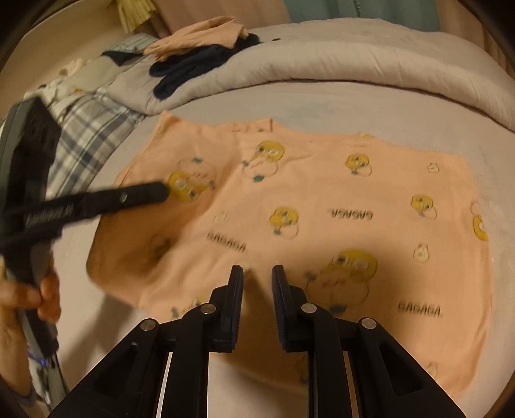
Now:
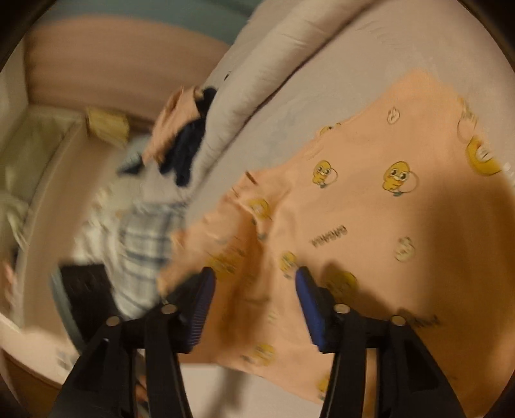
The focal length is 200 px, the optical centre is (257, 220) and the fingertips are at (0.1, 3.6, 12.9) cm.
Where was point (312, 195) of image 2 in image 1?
[338, 173]
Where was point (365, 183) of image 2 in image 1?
[395, 192]
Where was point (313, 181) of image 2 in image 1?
[345, 164]
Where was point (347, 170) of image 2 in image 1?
[382, 175]
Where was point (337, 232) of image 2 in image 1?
[362, 214]
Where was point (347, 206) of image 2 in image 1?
[375, 200]
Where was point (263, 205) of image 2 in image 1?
[280, 153]
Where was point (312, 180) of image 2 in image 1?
[344, 163]
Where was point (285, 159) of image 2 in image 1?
[311, 132]
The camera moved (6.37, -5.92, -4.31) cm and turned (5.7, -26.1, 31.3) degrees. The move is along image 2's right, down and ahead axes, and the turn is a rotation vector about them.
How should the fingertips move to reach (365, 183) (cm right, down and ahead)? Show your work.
In image 1: (395, 192)
Lens distortion: too large to triangulate
Estimated depth ≈ 11.0 cm
Right of the camera ≈ 6.7 cm
Down from the camera ≈ -2.3 cm
Offset = (right, down, depth) − fingertips = (6.7, -2.3, 11.0) − (0.1, 3.6, 12.9) = (6.6, -5.9, -1.9) cm
Between the fingers? no
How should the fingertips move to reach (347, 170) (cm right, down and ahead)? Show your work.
In image 1: (382, 175)
Lens distortion: too large to triangulate
Estimated depth ≈ 12.6 cm
Right of the camera ≈ 6.3 cm
Down from the camera ≈ -3.5 cm
Offset = (right, down, depth) − fingertips = (6.3, -3.5, 12.6) − (0.1, 3.6, 12.9) = (6.2, -7.1, -0.3) cm
Between the fingers? no
